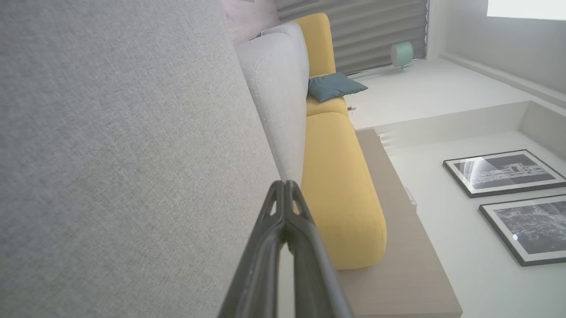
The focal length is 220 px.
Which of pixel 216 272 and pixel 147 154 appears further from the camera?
pixel 216 272

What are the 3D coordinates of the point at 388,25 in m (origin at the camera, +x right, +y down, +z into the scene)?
(1.537, -2.103, 3.094)

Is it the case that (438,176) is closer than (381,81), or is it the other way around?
(438,176)

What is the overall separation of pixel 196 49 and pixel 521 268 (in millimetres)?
1646

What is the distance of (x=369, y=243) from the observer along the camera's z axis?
83.6 centimetres

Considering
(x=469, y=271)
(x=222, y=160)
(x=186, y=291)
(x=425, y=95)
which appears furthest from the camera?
(x=425, y=95)

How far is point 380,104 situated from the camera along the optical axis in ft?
7.600

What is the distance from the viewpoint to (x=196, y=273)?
0.645 ft

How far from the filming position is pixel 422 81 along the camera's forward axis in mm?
2569

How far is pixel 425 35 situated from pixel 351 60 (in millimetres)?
1092

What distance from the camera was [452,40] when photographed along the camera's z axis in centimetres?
289.1

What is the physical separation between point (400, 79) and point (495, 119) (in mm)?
1275

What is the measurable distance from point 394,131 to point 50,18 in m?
2.211

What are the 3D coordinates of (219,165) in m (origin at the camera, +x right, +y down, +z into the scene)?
(-0.074, -0.004, 0.254)

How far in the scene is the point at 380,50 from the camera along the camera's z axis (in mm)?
3296

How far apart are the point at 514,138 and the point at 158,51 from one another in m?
2.639

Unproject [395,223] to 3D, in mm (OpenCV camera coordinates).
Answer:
(575, 282, 1102)

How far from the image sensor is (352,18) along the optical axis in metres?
3.109

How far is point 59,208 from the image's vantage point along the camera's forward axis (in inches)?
4.31

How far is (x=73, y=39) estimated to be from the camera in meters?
0.123

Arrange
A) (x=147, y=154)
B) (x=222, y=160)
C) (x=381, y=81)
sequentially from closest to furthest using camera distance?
(x=147, y=154), (x=222, y=160), (x=381, y=81)

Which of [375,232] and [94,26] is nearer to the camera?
[94,26]

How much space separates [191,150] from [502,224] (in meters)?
1.715
